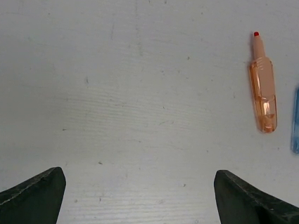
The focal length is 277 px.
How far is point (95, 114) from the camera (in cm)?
27.0
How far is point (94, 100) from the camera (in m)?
0.270
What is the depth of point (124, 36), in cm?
27.7
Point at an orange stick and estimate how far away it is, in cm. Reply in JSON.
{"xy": [263, 92], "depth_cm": 31.6}
